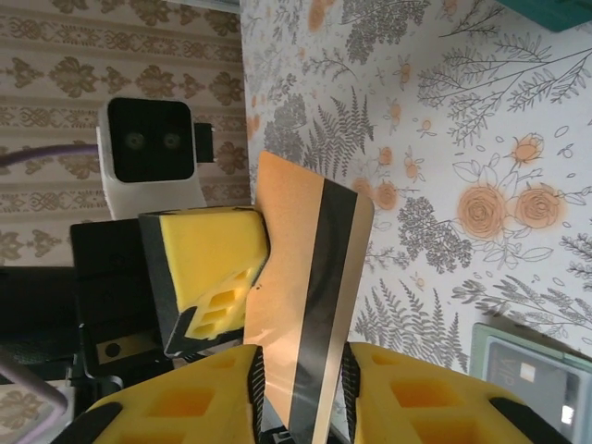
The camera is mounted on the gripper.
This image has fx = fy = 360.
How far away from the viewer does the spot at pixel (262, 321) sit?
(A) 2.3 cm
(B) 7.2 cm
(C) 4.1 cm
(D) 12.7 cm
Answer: (D) 12.7 cm
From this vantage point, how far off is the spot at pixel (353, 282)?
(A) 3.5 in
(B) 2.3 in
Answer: (A) 3.5 in
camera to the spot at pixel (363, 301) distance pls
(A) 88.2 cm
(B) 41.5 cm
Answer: (B) 41.5 cm
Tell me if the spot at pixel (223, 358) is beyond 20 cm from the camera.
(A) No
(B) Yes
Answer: (A) No
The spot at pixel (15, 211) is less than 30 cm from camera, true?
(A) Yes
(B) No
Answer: (B) No
